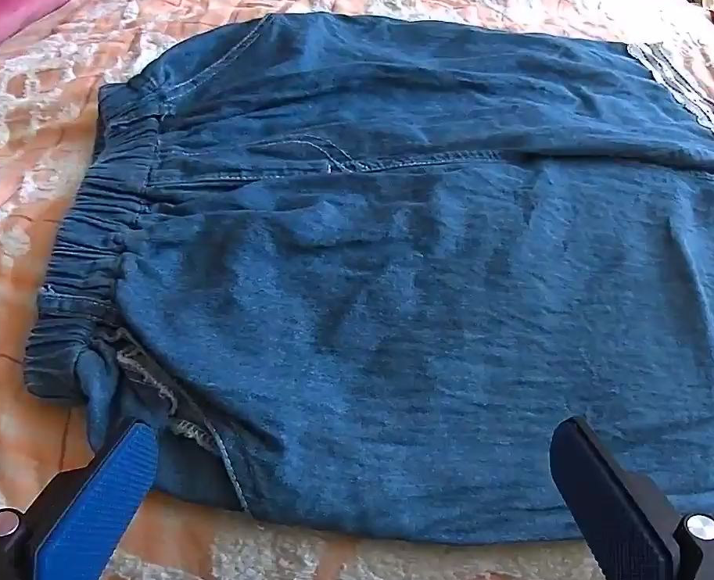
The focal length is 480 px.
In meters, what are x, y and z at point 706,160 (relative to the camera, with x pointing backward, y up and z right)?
(-0.251, 0.087, 0.232)

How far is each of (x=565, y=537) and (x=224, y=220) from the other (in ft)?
0.60

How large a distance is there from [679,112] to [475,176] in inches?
9.91

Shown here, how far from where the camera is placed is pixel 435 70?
0.27 metres

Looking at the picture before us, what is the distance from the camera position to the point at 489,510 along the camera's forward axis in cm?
15.4

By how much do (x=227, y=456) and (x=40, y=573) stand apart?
0.09 metres

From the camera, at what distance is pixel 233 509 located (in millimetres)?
146

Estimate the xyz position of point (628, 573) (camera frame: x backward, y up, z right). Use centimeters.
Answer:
(-6.6, -5.1, 4.9)

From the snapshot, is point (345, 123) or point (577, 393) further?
point (345, 123)

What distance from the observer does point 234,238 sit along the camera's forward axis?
0.19 meters

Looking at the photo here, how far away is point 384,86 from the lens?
262mm

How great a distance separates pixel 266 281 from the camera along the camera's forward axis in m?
0.18

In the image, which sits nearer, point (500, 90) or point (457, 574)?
point (457, 574)

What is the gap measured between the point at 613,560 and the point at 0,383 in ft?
0.72

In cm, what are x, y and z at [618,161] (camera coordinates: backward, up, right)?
(-24.4, 7.5, 15.1)

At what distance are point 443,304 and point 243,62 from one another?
191mm

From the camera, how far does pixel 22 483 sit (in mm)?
147

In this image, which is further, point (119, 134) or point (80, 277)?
point (119, 134)

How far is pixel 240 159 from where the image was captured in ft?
0.71

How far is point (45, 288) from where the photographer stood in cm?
16.3

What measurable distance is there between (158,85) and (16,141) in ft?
0.38
